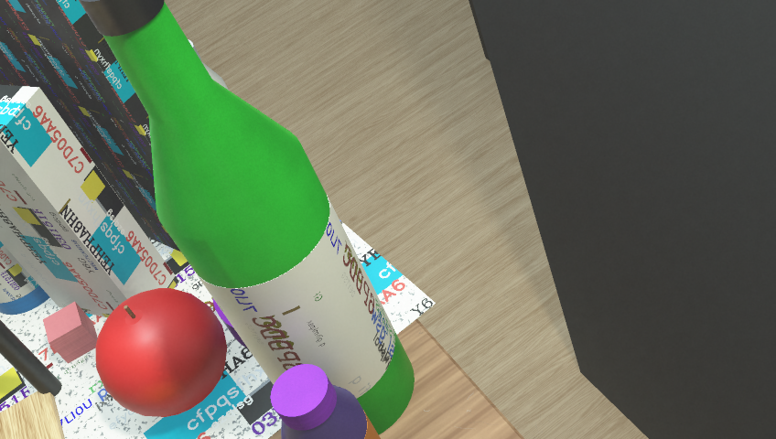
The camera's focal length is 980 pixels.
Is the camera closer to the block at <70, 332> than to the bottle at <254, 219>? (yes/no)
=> No.
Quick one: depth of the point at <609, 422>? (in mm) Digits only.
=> 1545
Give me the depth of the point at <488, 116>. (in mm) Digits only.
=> 2122
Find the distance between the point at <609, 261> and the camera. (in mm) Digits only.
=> 1203
